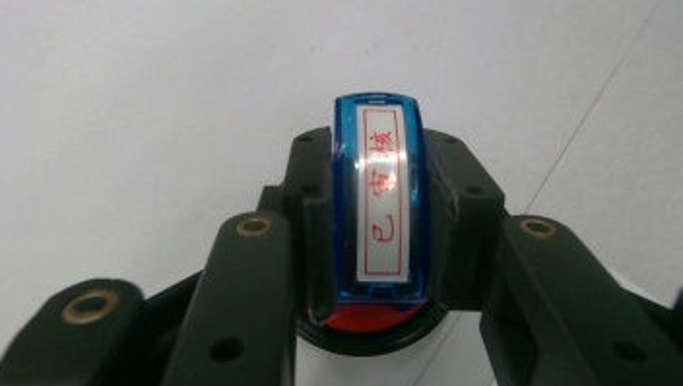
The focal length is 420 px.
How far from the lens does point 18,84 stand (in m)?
0.17

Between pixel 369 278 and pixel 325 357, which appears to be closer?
pixel 369 278

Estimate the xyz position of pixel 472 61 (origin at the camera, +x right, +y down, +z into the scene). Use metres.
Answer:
(0.054, -0.054, 0.174)

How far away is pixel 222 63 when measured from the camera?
17.4cm

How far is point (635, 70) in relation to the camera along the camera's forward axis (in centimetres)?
17.3

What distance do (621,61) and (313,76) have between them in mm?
128

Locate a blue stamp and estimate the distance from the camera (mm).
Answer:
(381, 200), 99 mm

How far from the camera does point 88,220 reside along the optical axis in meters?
0.15

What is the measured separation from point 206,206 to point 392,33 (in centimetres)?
10.4

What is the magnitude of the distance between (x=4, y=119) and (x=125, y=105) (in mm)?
47

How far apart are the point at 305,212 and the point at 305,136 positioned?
32mm

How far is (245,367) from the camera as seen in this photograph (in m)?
0.05

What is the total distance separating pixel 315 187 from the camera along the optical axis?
0.09 m

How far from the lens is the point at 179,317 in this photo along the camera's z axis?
7.4cm

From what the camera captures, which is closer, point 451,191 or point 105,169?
point 451,191

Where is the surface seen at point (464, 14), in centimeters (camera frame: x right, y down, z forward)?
(5.3, -7.7, 18.2)

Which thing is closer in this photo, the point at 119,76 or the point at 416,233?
the point at 416,233

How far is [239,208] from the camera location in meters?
0.15
